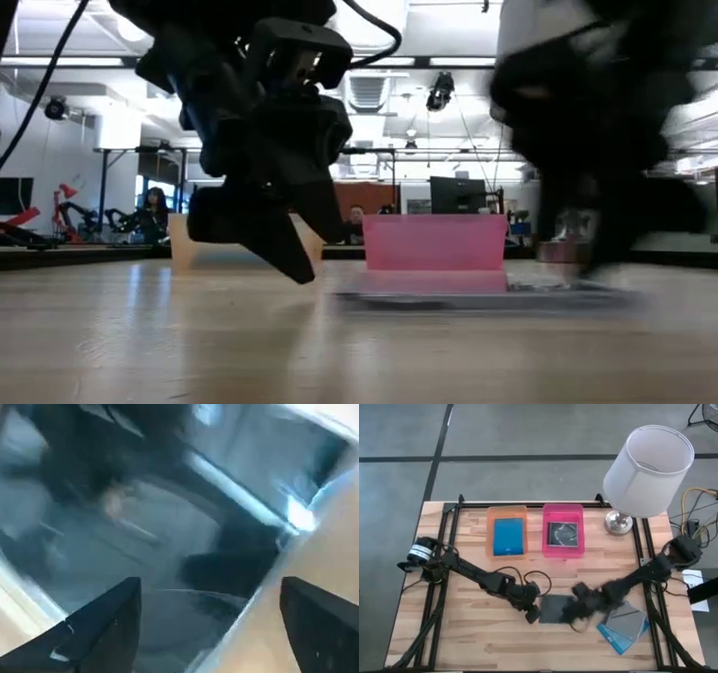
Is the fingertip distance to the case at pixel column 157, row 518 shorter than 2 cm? no
